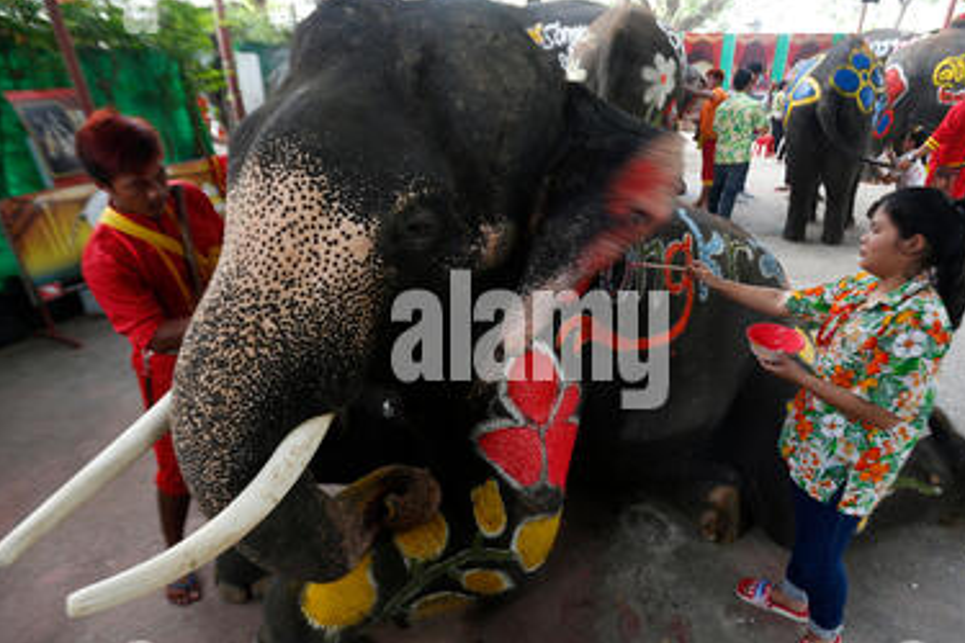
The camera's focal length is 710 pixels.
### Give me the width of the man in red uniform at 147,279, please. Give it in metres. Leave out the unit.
0.42

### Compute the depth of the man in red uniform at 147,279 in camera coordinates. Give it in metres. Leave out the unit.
2.43

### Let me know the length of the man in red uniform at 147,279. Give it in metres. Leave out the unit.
1.63

